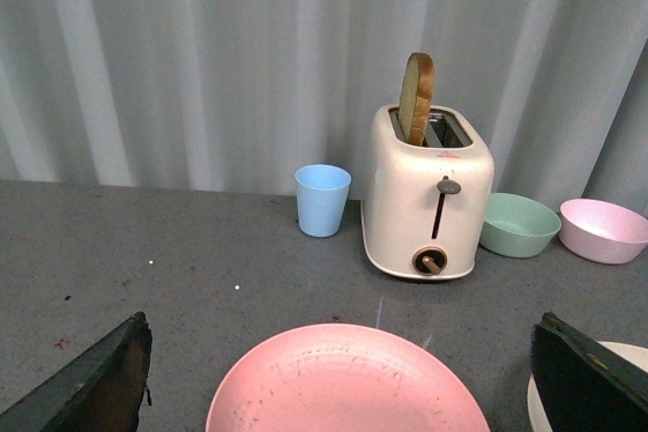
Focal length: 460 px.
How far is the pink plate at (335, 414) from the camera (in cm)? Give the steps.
Real size ≈ 22.6 cm
Edges: (209, 413), (482, 413)
Size in the image = 482 - 209 = 273 px
Depth = focal length × real size / size in the image = 460 × 22.6 / 273 = 38.1 cm
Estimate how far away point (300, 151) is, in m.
0.72
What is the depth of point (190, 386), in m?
0.43
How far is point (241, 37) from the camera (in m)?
0.65
